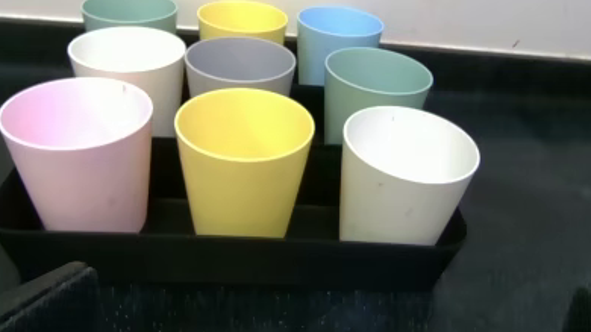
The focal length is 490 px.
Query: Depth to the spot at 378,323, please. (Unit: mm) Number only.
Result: 277
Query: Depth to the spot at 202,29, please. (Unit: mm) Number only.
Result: 403
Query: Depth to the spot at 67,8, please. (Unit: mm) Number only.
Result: 485
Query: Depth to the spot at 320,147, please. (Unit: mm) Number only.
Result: 336
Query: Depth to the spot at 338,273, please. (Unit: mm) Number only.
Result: 286
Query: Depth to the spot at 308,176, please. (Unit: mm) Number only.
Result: 347
